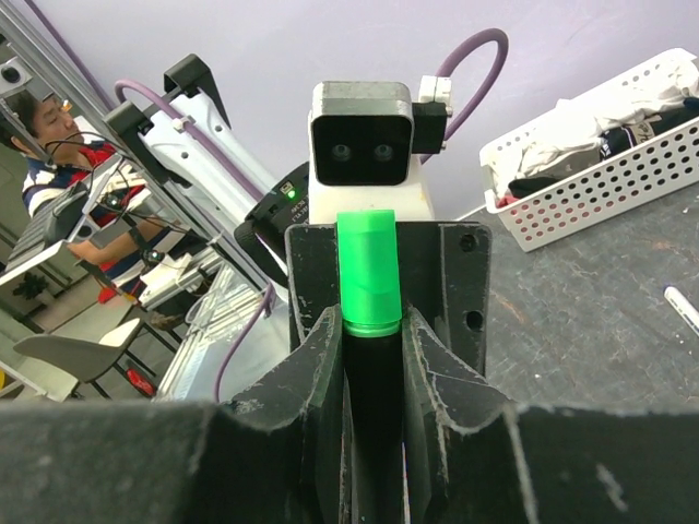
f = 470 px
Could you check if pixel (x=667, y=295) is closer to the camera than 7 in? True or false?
false
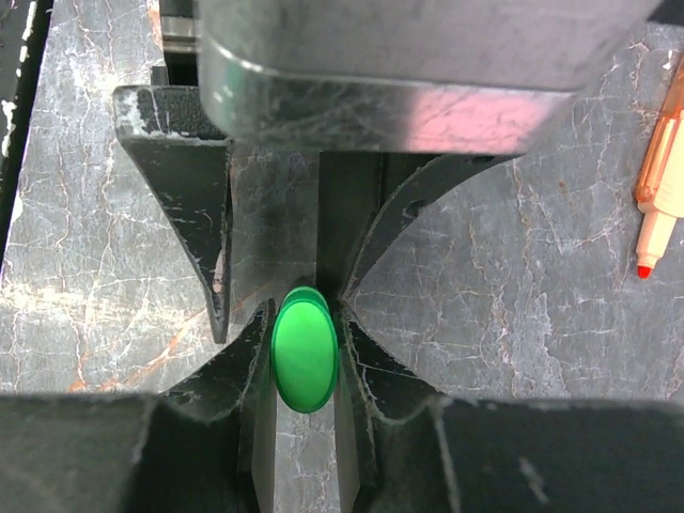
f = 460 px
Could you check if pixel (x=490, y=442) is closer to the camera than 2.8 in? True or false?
true
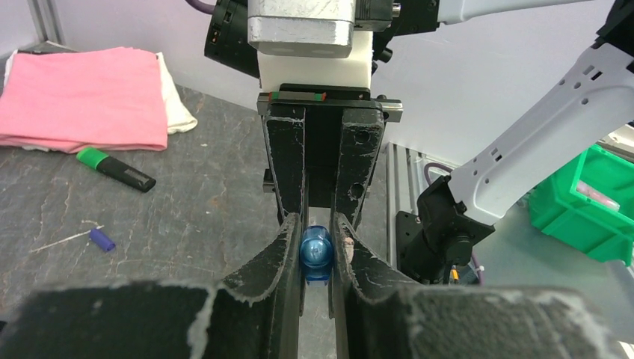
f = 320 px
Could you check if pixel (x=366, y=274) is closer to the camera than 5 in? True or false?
true
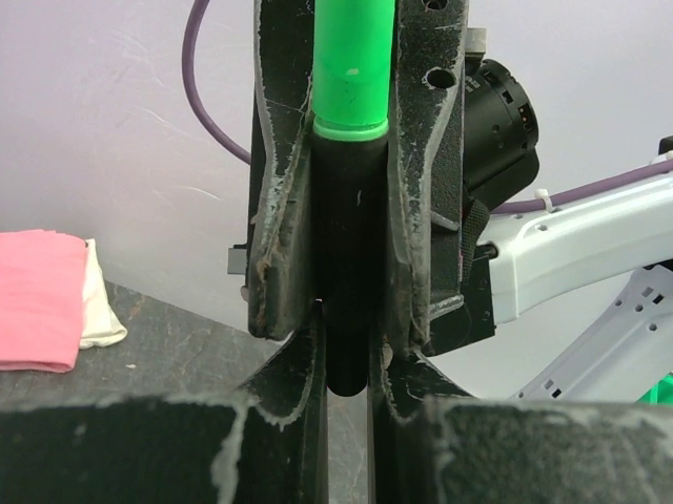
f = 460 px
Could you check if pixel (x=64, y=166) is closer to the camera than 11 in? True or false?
false
